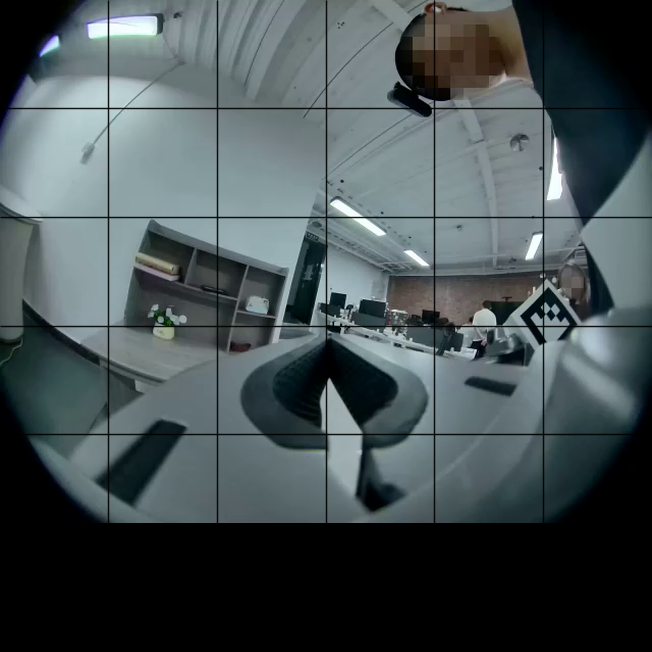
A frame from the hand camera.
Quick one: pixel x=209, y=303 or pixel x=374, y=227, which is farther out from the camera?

Pixel x=374, y=227

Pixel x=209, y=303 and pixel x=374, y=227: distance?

Roughly 2.40 metres

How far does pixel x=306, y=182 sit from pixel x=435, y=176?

Roughly 1.68 metres

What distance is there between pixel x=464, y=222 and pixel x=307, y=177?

Roughly 2.88 metres

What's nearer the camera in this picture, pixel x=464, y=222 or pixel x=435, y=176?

Pixel x=435, y=176

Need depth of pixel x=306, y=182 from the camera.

Roughly 1.25 metres

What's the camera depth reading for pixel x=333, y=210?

Roughly 2.91 metres

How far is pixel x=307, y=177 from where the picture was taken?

Roughly 1.26 metres

